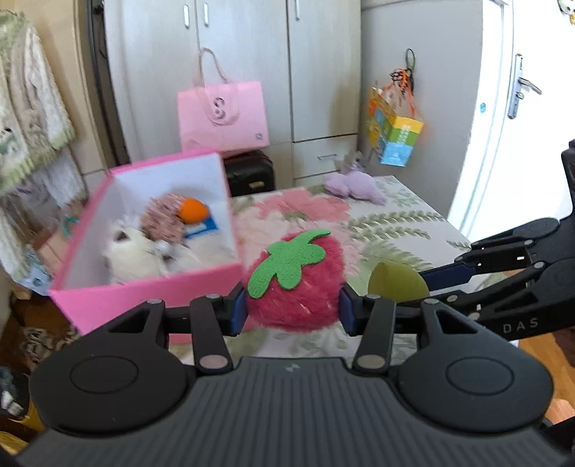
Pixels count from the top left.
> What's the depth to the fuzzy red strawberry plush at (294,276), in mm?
Approximately 132 millimeters.
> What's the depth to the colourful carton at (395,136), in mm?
Approximately 817 millimeters.
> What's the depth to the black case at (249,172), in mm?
Approximately 925 millimeters.
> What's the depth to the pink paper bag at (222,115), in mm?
Approximately 879 millimeters.
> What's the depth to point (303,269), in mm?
Approximately 135 millimeters.
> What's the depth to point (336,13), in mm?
Approximately 866 millimeters.
